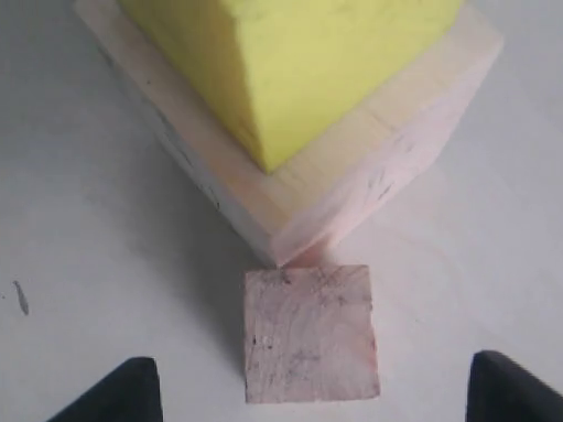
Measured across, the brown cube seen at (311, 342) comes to 3.7 centimetres.
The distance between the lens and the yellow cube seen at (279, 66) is 9.0 centimetres.
